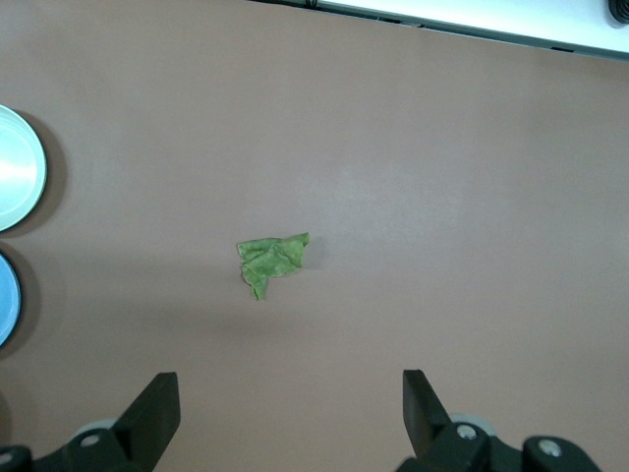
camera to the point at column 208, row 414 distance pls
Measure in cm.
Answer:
59 cm
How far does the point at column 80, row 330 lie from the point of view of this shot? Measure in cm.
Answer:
58 cm
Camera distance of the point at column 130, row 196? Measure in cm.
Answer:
58 cm
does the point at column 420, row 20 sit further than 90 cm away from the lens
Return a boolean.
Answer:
False
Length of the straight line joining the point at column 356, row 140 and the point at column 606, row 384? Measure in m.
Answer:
0.56 m
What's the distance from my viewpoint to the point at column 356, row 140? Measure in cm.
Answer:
59 cm
